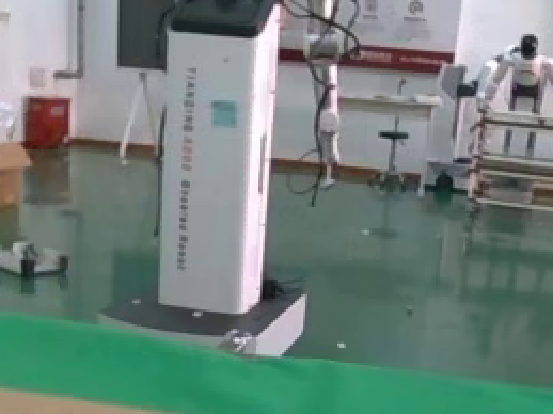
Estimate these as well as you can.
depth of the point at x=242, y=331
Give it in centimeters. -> about 256.7 cm
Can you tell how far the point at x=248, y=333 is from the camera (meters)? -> about 2.559 m
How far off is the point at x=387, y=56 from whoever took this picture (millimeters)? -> about 6788 mm
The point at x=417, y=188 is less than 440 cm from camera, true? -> no
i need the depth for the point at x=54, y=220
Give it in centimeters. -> about 512.3 cm
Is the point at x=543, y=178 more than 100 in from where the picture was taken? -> yes
